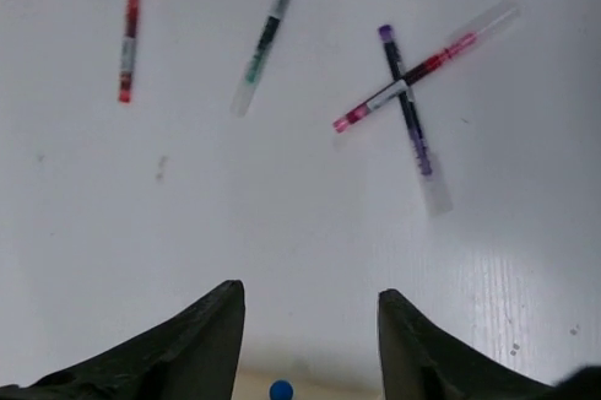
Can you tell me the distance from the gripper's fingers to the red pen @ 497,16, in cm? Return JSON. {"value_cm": 26.3}
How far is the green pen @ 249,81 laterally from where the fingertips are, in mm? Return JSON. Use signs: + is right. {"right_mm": -60}
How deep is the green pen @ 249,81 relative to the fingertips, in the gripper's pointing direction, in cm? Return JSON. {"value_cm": 27.1}
